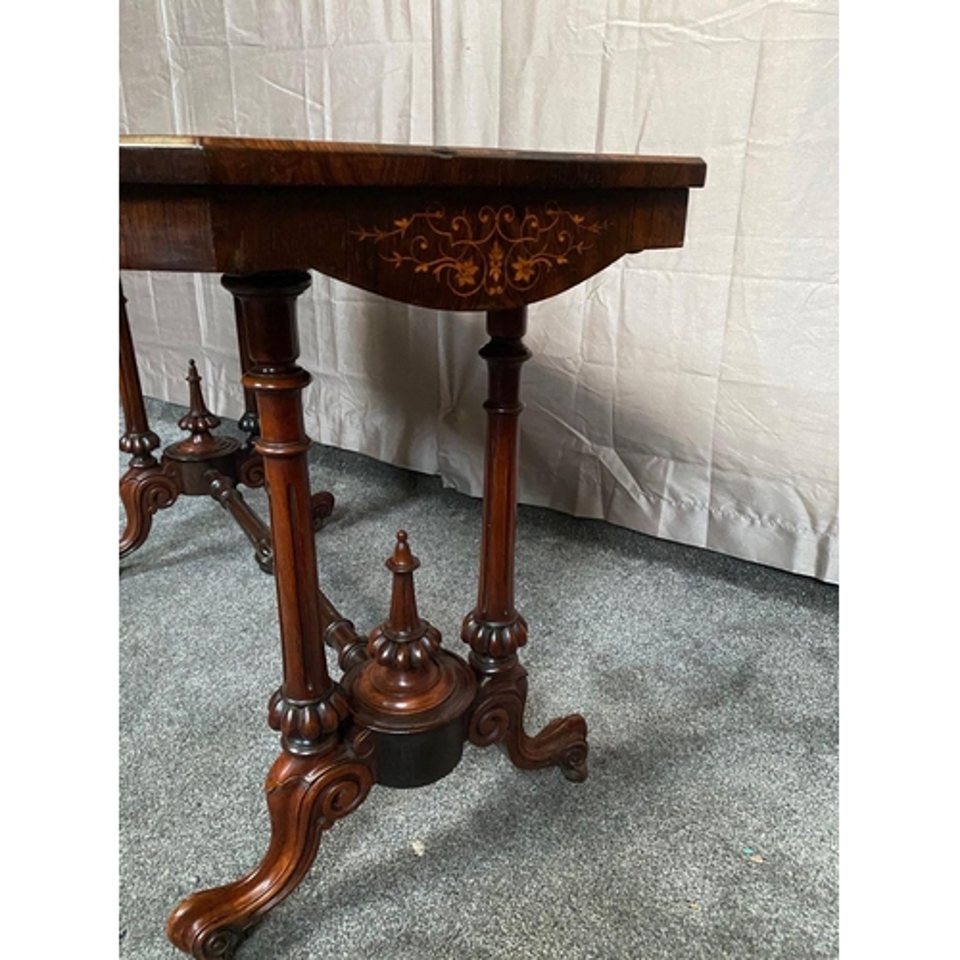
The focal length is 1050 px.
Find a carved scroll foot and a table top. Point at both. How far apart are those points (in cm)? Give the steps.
Carved scroll foot: at (511, 724), depth ≈ 118.9 cm
Table top: at (379, 166), depth ≈ 78.9 cm
Gap across the image ≈ 52.4 cm
Depth gap = 118.9 - 78.9 = 40.0 cm
Total distance = √(gap across the image² + depth gap²) = √(52.4² + 40.0²) = 65.9 cm
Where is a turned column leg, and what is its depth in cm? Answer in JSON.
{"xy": [500, 576], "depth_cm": 116.1}
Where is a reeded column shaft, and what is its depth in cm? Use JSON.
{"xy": [288, 505], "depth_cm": 95.6}
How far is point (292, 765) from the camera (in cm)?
103.1
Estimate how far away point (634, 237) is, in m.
0.976
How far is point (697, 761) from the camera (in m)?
1.291
